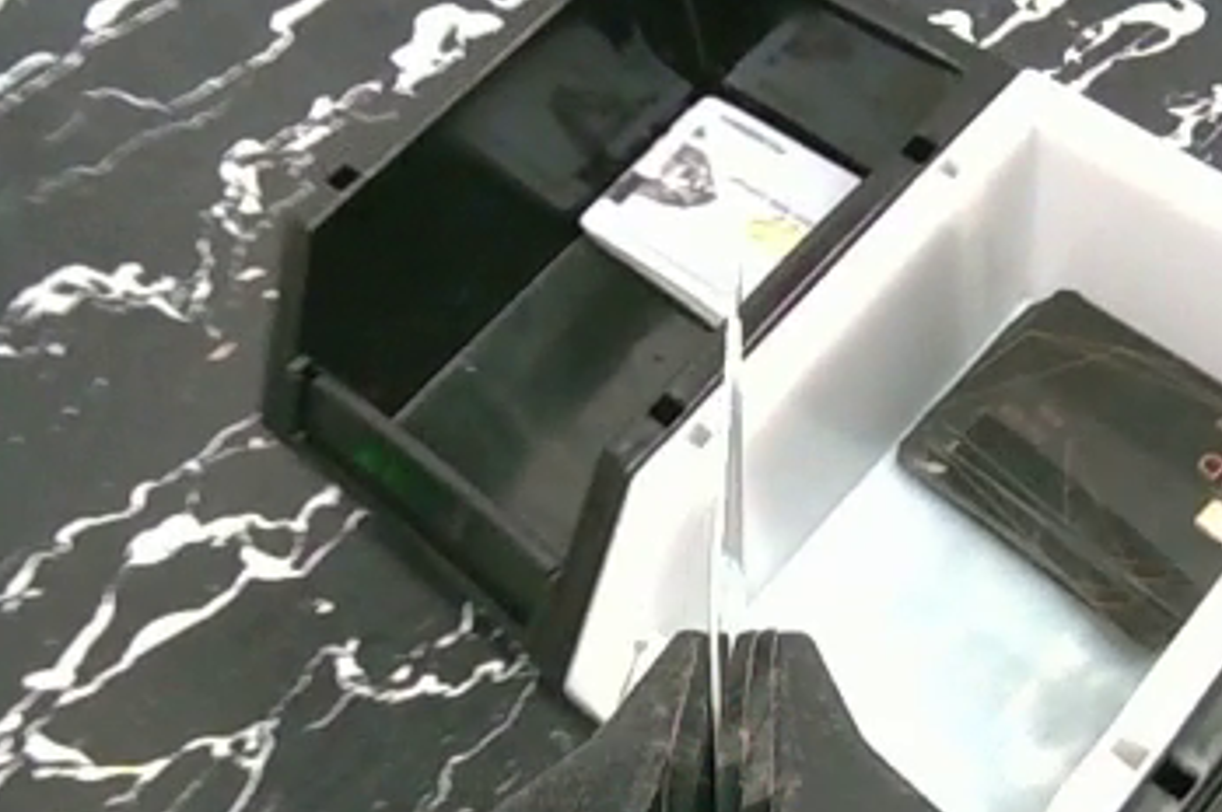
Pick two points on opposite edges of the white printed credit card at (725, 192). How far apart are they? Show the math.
Physical span: about 6.0 cm
Edges: (647, 276), (782, 134)
Apparent span = sqrt((782 - 647)^2 + (276 - 134)^2) = 196 px
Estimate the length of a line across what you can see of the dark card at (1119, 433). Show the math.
Physical span: about 6.6 cm
Edges: (1027, 556), (1177, 357)
Apparent span = sqrt((1177 - 1027)^2 + (556 - 357)^2) = 249 px
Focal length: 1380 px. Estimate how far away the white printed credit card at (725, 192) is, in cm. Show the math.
Distance from the camera = focal length * physical span / apparent span = 1380 * 6.0 / 196 = 42.2 cm
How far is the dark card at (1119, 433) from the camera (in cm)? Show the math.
Distance from the camera = focal length * physical span / apparent span = 1380 * 6.6 / 249 = 36.6 cm
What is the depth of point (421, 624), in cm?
37.4
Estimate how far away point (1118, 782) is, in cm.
25.7
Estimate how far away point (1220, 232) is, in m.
0.31
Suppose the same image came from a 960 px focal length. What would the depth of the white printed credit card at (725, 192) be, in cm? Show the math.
Distance from the camera = focal length * physical span / apparent span = 960 * 6.0 / 196 = 29.4 cm
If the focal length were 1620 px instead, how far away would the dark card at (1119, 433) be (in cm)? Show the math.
Distance from the camera = focal length * physical span / apparent span = 1620 * 6.6 / 249 = 42.9 cm
